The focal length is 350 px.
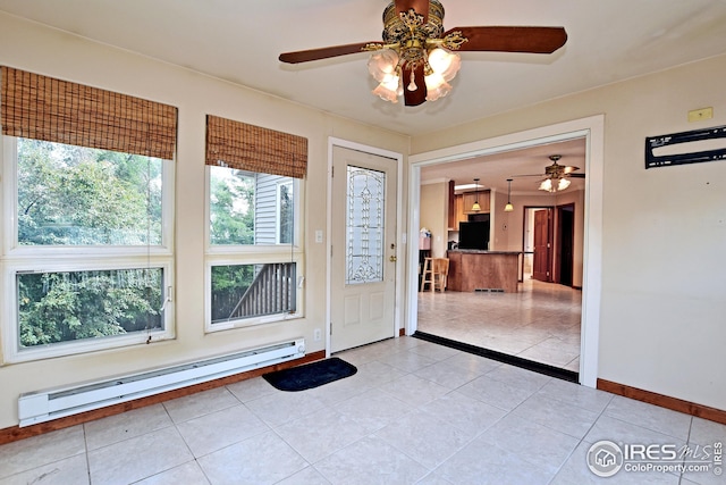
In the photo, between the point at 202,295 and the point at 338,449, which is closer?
the point at 338,449

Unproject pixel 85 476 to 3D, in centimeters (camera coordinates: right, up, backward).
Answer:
(-138, -116, -172)

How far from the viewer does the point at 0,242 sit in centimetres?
199

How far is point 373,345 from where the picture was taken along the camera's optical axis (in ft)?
12.6

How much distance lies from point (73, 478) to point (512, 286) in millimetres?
7816

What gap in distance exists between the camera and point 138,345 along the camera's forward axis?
243 cm

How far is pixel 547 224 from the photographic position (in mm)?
9633

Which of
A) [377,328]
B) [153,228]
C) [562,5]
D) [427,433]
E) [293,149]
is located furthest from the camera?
[377,328]

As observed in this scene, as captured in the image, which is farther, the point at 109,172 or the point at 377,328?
the point at 377,328

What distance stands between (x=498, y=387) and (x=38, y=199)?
3.49 m

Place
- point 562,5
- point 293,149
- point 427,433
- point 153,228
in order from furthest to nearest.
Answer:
point 293,149
point 153,228
point 427,433
point 562,5

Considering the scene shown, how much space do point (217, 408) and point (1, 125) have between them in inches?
84.5

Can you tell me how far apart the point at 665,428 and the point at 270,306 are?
300 cm

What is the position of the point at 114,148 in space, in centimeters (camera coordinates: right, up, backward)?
(-166, 63, -230)

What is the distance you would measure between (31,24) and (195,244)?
5.22 feet

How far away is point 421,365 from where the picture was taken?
3287mm

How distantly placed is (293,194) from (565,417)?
278 cm

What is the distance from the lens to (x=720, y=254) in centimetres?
231

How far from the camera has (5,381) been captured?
200cm

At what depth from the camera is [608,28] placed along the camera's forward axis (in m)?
2.02

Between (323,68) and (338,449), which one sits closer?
(338,449)

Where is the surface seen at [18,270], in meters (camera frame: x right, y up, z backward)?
(-2.04, -0.17, -2.05)

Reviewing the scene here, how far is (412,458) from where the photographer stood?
6.24 ft
